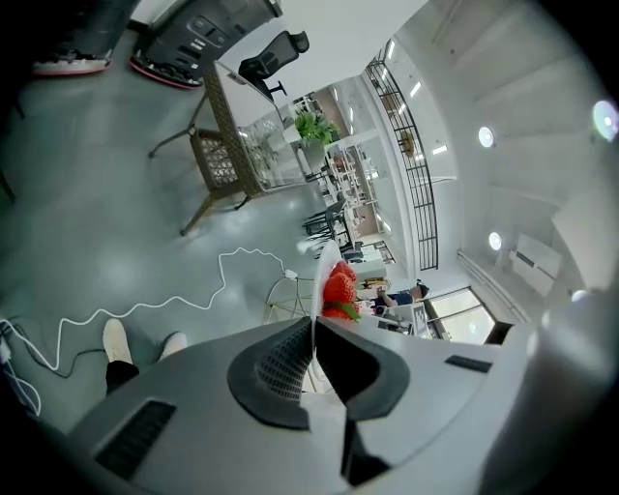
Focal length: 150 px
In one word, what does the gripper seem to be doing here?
Grasping
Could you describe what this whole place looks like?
This is a wide, distorted and tilted view of a bright indoor space with a high ceiling, round lights and a railing along an upper level. A woven table and seat, a leafy plant and other furniture stand around the room, with a cable running across the floor. Gripper jaws are in the foreground, close to some strawberries, and someone's shoes are visible at the lower left.
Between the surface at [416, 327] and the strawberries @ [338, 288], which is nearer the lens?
The strawberries @ [338, 288].
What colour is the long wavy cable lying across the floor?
White
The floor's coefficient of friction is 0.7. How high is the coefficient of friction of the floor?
0.7
